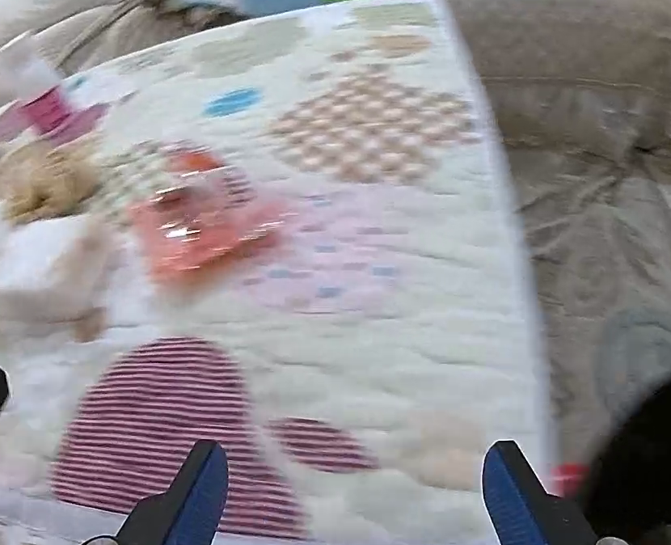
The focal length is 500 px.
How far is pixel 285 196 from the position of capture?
0.880ft

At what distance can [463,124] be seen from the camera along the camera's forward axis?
11.36 inches

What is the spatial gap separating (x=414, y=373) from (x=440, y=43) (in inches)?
11.86

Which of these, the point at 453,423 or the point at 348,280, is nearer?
the point at 453,423

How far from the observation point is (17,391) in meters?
0.218

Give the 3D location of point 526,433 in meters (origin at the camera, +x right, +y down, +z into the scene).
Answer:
(0.069, 0.057, 0.163)

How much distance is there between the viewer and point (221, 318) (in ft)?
0.724

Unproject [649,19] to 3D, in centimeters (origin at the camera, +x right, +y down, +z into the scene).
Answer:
(61.6, -52.9, 76.0)

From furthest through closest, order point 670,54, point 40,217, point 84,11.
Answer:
point 84,11 → point 670,54 → point 40,217

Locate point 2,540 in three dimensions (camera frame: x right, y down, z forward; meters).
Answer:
(-0.152, 0.115, 0.163)

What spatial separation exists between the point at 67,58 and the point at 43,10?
478 mm

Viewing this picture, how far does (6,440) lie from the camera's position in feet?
0.652

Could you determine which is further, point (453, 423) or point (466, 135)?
point (466, 135)

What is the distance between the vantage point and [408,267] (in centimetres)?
22.0

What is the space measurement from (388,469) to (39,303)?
0.624ft

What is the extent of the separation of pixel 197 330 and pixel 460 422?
122 millimetres

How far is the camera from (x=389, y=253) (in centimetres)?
22.7

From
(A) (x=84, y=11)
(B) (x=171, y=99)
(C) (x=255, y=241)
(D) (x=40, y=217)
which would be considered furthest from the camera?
(A) (x=84, y=11)

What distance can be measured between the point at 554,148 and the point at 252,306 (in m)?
0.973

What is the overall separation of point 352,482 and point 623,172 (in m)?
1.033

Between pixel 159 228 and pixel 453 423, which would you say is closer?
pixel 453 423

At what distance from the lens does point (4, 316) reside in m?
0.248

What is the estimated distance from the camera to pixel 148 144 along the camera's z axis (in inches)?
13.69
